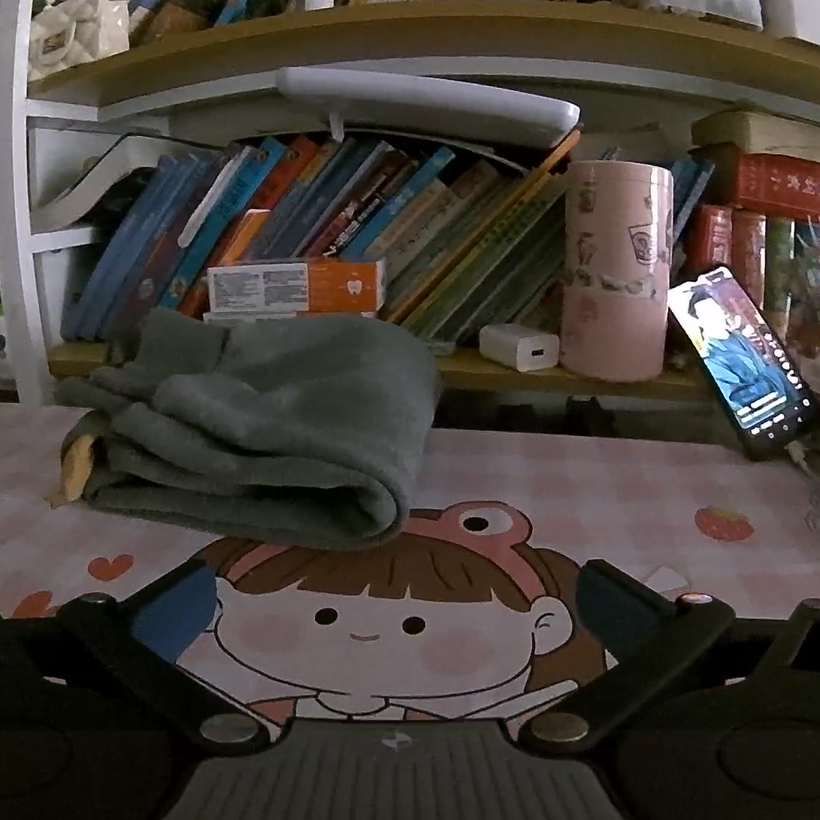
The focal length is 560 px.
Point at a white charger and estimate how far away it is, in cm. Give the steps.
Location: (526, 349)
Endpoints: (479, 336), (558, 359)
Span in the image = sqrt((558 - 479)^2 + (359 - 336)^2) = 82 px
Real span: about 6.4 cm
Depth = focal length * real span / span in the image = 560 * 6.4 / 82 = 43.7 cm
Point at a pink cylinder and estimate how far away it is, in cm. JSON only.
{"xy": [618, 204], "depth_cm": 34.5}
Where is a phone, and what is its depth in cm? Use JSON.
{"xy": [773, 407], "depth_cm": 35.1}
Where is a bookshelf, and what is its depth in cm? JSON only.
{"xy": [464, 370], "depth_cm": 42.7}
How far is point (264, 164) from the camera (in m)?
0.456
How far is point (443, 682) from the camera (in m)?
0.188
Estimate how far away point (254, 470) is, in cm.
25.8
